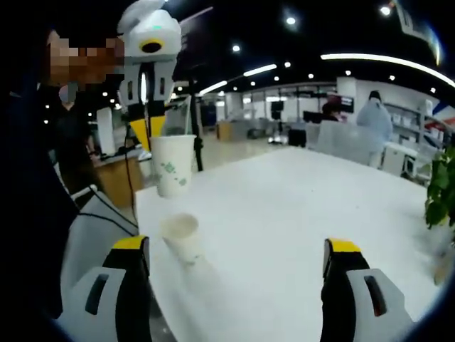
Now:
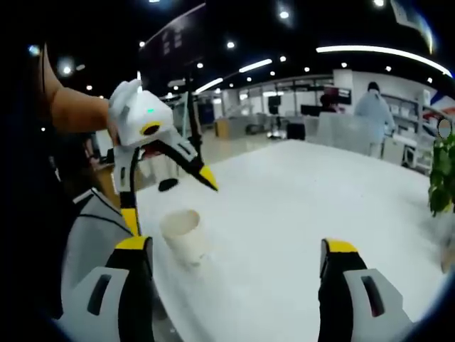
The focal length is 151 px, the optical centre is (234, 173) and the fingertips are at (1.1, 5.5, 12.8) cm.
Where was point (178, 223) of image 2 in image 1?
[175, 226]
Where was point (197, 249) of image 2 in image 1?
[194, 251]
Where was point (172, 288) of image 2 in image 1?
[168, 288]
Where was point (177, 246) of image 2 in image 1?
[174, 249]
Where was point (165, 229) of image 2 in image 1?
[162, 231]
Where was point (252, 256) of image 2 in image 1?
[249, 260]
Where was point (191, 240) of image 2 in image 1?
[189, 243]
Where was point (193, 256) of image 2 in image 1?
[190, 258]
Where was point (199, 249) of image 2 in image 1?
[196, 252]
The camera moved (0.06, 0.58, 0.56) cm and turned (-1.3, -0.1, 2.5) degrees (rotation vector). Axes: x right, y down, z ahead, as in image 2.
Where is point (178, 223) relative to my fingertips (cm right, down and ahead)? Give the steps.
Same point in image 1: (175, 226)
Lens distortion: small
Corrected for the turn = (175, 226) rotated by (1.3, 0.1, -2.5) degrees = (178, 225)
Parallax in y = 225 − 223 = 2 px, too small to triangulate
Depth by eye ≈ 25.5 cm
Right of the camera ≈ -10.5 cm
Down from the camera ≈ 9.3 cm
From the fingertips = (right, down, depth) − fingertips = (-10.5, 9.3, 25.5) − (1.1, 5.5, 12.8) = (-11.6, 3.8, 12.7) cm
Between the fingers? no
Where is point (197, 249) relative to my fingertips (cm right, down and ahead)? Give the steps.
Same point in image 1: (194, 251)
Lens distortion: too large to triangulate
Depth by eye ≈ 22.8 cm
Right of the camera ≈ -6.4 cm
Down from the camera ≈ 12.9 cm
From the fingertips = (right, down, depth) − fingertips = (-6.4, 12.9, 22.8) − (1.1, 5.5, 12.8) = (-7.5, 7.4, 10.0) cm
Between the fingers? no
